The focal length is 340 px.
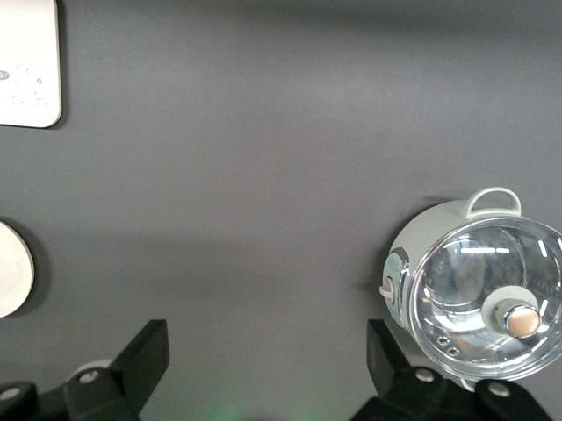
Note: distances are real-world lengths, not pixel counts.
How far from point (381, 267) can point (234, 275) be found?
10.29 inches

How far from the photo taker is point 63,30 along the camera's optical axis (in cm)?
54.5

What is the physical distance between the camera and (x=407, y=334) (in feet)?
2.034

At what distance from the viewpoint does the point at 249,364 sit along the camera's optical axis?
646 mm

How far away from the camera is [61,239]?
2.010ft

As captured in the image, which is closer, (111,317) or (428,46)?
(428,46)

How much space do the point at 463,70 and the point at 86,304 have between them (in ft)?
2.541

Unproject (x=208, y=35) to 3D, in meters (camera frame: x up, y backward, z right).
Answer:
(0.281, -0.537, -0.119)

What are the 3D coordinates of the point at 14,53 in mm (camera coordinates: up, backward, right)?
(260, -554, -441)

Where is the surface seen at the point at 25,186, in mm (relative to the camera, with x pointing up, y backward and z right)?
(45, -596, -456)

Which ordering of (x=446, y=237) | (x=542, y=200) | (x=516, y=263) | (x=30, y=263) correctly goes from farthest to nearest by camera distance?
(x=30, y=263) > (x=542, y=200) > (x=516, y=263) > (x=446, y=237)

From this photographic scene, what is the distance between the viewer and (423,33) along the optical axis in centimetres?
52.4

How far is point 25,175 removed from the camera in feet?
1.946

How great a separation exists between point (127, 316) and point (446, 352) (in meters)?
0.546

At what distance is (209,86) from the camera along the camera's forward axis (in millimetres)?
552

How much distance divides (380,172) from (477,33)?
25.5cm

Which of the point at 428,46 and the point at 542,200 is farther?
the point at 542,200

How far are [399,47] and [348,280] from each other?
15.49 inches

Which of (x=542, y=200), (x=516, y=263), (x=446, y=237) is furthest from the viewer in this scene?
(x=542, y=200)

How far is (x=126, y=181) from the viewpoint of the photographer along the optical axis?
587 mm

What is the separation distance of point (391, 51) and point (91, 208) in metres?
0.570

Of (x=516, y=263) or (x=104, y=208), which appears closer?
(x=516, y=263)

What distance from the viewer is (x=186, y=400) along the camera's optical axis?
2.186ft
